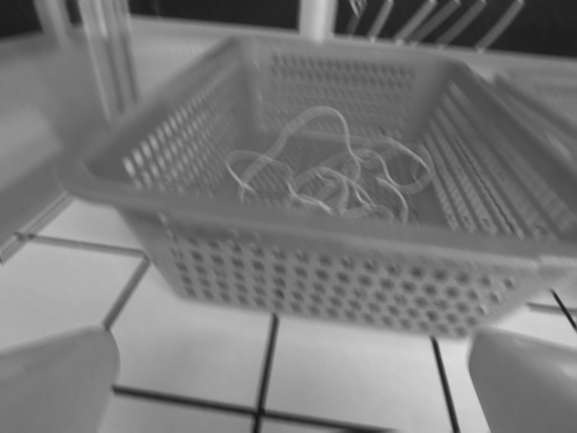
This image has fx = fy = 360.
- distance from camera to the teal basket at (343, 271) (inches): 6.7
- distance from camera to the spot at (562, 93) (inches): 16.3
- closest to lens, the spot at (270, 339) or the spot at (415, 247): spot at (415, 247)
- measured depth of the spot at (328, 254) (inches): 6.3
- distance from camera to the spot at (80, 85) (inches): 16.7
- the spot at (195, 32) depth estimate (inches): 17.8
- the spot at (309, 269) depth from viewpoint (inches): 6.8
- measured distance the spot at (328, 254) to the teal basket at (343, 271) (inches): 0.6
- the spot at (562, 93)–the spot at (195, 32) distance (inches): 17.8
